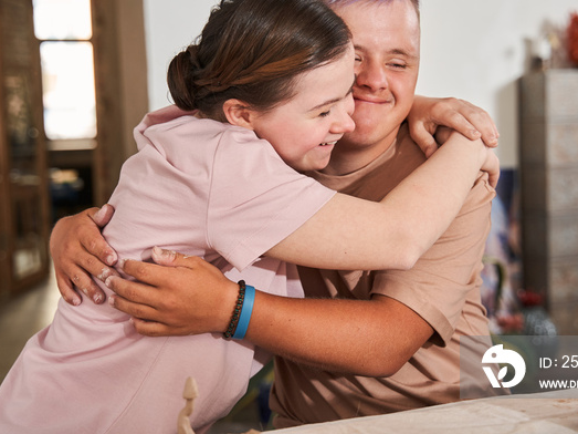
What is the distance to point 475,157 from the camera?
129 centimetres

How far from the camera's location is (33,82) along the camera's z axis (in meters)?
6.88

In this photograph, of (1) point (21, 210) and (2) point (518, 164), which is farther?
(1) point (21, 210)

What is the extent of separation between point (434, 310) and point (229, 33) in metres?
0.61

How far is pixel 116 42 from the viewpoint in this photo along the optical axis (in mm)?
5220

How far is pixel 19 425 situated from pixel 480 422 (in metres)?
0.74

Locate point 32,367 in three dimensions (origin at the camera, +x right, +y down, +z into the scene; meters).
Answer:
(-0.44, 0.26, 1.18)

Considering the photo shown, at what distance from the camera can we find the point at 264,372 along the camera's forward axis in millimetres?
3018

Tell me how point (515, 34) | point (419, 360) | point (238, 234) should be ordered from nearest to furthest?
point (238, 234), point (419, 360), point (515, 34)

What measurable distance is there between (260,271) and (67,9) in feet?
31.0

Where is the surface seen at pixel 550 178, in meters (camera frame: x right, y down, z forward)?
(1.80, -0.26, 4.71)

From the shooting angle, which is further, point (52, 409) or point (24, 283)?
point (24, 283)

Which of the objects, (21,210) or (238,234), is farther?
(21,210)

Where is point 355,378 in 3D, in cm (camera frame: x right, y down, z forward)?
(13, 32, 136)

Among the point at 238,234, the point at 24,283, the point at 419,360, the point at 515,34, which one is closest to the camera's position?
the point at 238,234

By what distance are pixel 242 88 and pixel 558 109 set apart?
157 inches

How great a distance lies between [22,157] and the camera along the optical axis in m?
6.77

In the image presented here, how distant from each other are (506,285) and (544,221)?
0.51m

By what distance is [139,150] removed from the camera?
1.29m

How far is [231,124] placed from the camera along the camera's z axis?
1.24 m

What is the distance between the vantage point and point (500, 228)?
4847mm

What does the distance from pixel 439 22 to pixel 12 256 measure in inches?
173

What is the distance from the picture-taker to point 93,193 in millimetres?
9707
